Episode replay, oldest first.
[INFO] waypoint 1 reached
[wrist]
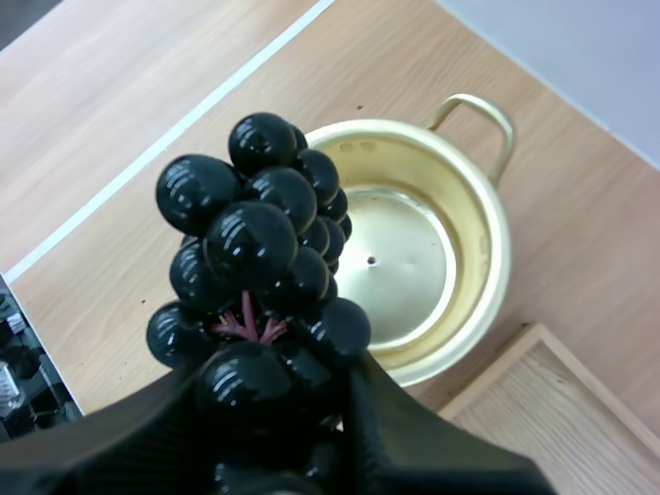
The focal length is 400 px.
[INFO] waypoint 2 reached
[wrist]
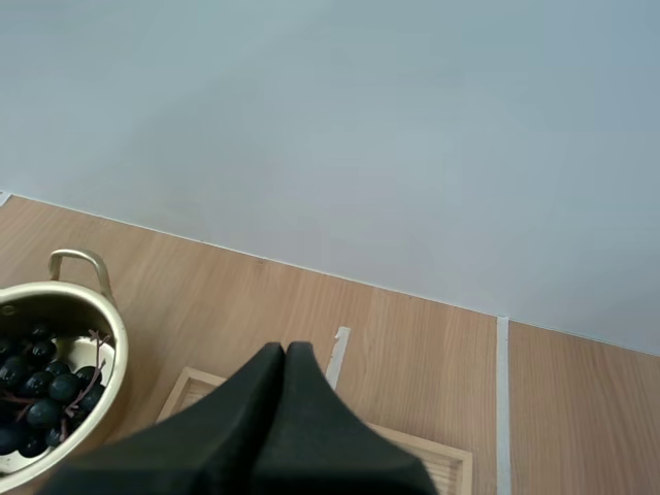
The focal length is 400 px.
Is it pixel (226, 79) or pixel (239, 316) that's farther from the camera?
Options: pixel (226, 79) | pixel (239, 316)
pixel (239, 316)
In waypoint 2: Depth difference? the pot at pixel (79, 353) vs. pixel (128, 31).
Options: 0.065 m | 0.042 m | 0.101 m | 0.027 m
0.101 m
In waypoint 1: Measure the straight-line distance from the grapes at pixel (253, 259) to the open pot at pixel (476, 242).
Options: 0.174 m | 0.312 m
0.174 m
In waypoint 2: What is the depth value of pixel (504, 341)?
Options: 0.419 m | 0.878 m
0.419 m
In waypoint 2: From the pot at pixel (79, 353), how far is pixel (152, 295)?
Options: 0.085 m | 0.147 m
0.085 m
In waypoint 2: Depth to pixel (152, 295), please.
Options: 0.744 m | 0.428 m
0.428 m
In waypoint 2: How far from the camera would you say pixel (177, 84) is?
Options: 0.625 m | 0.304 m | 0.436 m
0.304 m
